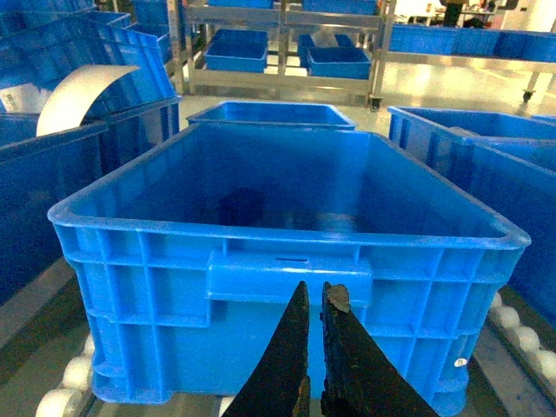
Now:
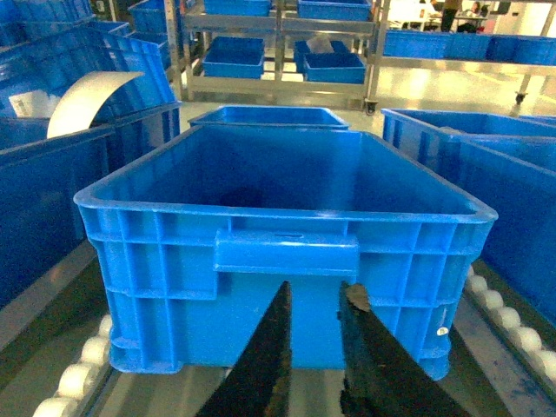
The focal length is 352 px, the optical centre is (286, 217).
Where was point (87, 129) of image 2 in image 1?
[78, 126]
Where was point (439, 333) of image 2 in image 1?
[456, 364]
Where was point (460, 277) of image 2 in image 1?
[483, 305]
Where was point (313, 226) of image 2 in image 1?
[320, 250]
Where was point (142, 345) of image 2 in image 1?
[128, 373]
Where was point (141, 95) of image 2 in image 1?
[138, 90]
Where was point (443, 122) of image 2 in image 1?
[452, 122]
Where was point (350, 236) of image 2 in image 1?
[362, 262]
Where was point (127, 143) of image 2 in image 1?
[122, 141]
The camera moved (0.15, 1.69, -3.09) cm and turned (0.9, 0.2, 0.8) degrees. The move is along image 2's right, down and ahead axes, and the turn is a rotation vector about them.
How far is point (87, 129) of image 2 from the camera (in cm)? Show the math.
Match in image 1: (78, 126)
Lens distortion: small
Corrected for the turn = (78, 126) rotated by (-0.9, -0.2, -0.8) degrees = (76, 135)
Disparity in x = 76 - 87 = -11 px
Pixels from centre = 76 - 286 = -210 px
Depth = (focal length · move right - pixels from centre · move ahead) / disparity = (352 · 0.15 - (-210) · (-3.09)) / (-11) = (52.8 - 648.9) / (-11) = -596.1 / (-11) = 54.2 cm
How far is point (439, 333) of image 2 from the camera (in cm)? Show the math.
Match in image 1: (456, 364)
Lens distortion: small
Corrected for the turn = (456, 364) rotated by (-0.9, -0.2, -0.8) degrees = (458, 368)
Disparity in y = 368 - 333 = 35 px
Pixels from centre = 368 - 217 = 151 px
Depth = (focal length · move down - pixels from centre · move ahead) / disparity = (352 · 1.69 - 151 · (-3.09)) / 35 = (594.88 - (-466.59)) / 35 = 1061.47 / 35 = 30.3 cm
